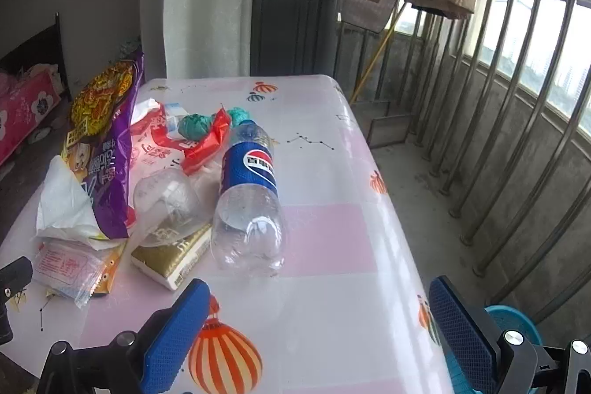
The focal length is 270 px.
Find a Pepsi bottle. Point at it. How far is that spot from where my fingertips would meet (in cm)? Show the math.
Where the fingertips would meet: at (321, 281), depth ~ 12.9 cm
Pepsi bottle: at (250, 199), depth ~ 21.4 cm
Ahead = object depth - fingertip depth = 21.4 - 12.9 = 8.5 cm
Right of the fingertips ~ -5.7 cm
Down from the fingertips ~ -4.3 cm
Distance = sqrt(ahead**2 + right**2 + down**2) = sqrt(8.5**2 + (-5.7)**2 + (-4.3)**2) = 11.1 cm
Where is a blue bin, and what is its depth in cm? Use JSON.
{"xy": [507, 322], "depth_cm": 50.4}
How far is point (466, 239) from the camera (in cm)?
93.2
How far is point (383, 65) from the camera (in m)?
1.480
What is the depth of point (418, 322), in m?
0.217
